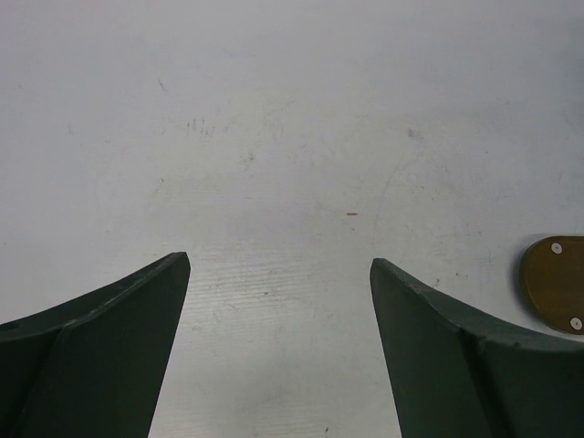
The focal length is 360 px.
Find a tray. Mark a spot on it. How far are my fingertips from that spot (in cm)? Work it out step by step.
Where the fingertips would meet: pixel (278, 264), depth ≈ 14.9 cm
Tray: pixel (557, 284), depth ≈ 35.8 cm
Forward = object depth - fingertip depth = 35.8 - 14.9 = 20.9 cm
Right of the fingertips ≈ 27.4 cm
Down from the fingertips ≈ 4.5 cm
Total distance = sqrt(forward^2 + right^2 + down^2) = sqrt(20.9^2 + 27.4^2 + 4.5^2) = 34.8 cm
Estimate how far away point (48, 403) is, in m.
0.067
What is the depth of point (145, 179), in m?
0.370
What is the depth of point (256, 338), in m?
0.338
